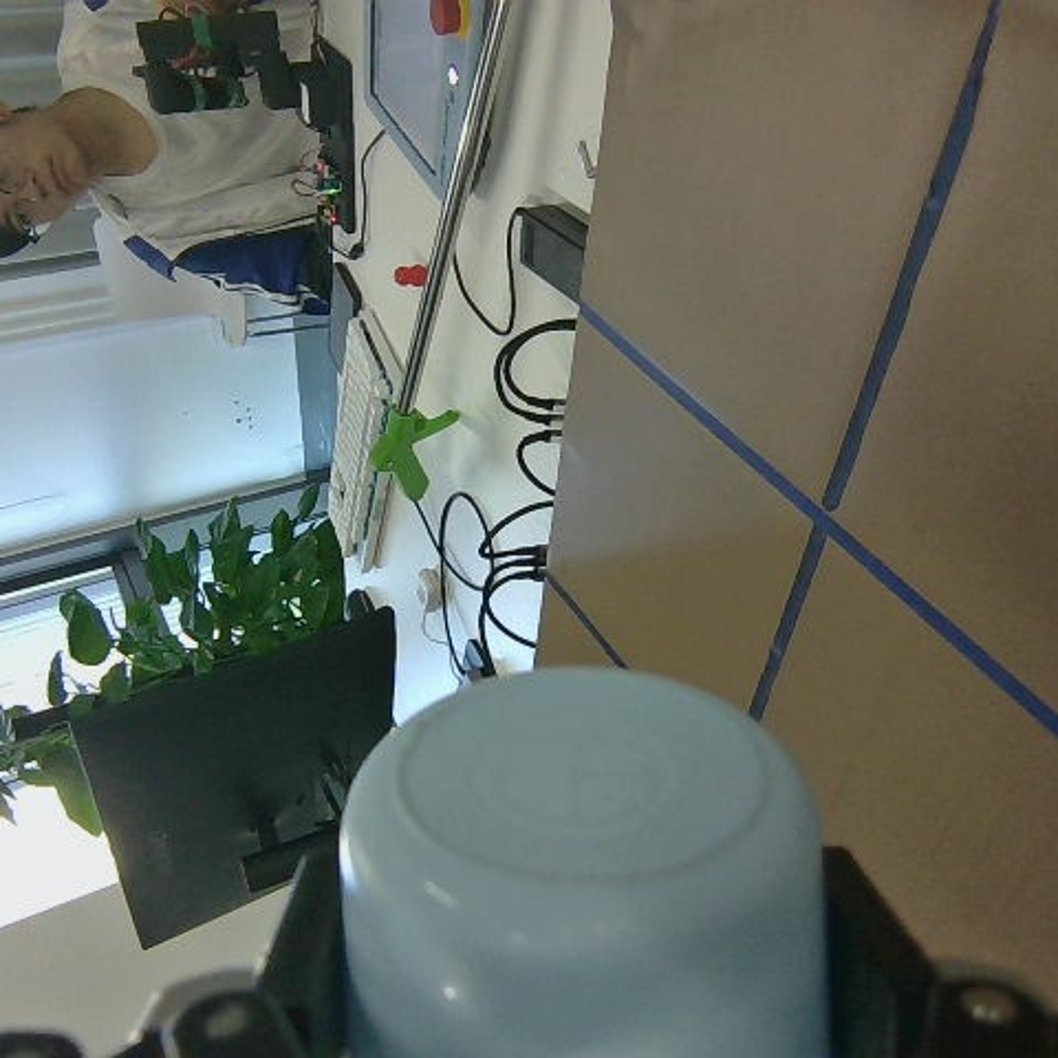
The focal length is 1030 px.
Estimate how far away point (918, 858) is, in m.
0.529
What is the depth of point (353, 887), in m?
0.116
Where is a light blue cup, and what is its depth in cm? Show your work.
Position in the image: (585, 847)
Opposite edges: (342, 862), (818, 862)
Apparent size = 818 - 342 = 476 px
Real size ≈ 5.4 cm
Distance from the camera = focal length × real size / apparent size = 1030 × 5.4 / 476 = 11.7 cm
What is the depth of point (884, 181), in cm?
43.3
